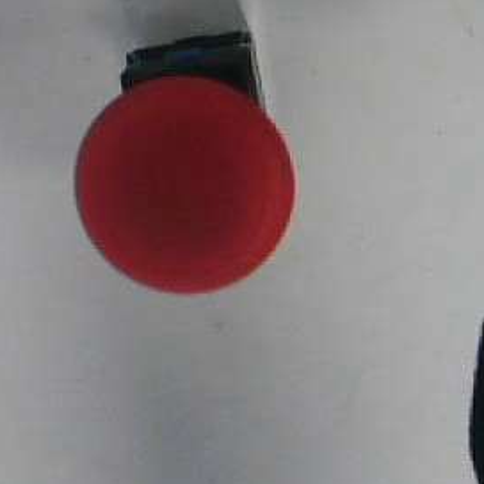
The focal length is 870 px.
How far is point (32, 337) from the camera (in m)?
0.238
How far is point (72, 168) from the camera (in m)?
0.226
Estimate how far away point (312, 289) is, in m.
0.232
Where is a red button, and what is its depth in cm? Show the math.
Position in the image: (185, 175)
Opposite edges: (77, 185), (294, 185)
Apparent size = 294 - 77 = 217 px
Physical size: about 3.7 cm
Depth = focal length * physical size / apparent size = 870 * 3.7 / 217 = 14.8 cm
